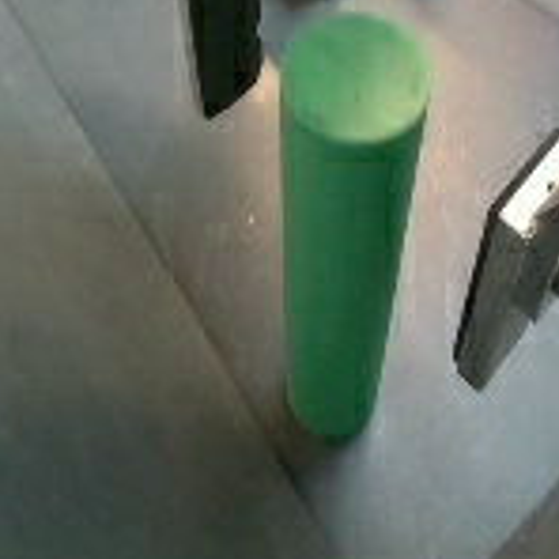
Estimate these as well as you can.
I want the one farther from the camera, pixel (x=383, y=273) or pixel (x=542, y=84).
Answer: pixel (x=542, y=84)
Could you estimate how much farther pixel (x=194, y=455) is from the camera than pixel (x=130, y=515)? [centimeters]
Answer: 2.6
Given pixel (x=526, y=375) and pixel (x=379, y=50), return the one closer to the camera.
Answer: pixel (x=379, y=50)
